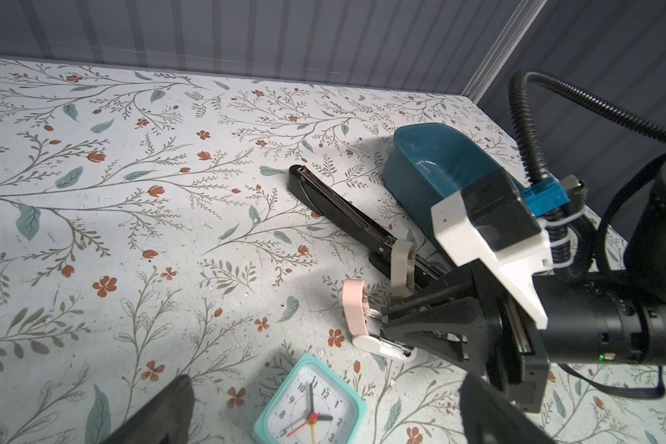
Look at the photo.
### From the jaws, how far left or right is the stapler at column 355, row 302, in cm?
Maybe 2.5 centimetres right.

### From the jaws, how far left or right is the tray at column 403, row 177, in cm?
Maybe 10.9 centimetres right.

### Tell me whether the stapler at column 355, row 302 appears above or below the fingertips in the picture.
In the picture, the stapler at column 355, row 302 is above the fingertips.

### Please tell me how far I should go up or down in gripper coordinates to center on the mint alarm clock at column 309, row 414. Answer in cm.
Move 10.0 centimetres down.

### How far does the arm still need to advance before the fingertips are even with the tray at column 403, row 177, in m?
Around 0.294 metres to go.

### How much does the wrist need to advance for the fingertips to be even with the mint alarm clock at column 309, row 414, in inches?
Something like 2.1 inches.

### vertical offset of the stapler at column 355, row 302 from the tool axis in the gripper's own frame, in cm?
Move the gripper 5.2 centimetres down.

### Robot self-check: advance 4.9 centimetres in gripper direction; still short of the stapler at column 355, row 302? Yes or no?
yes

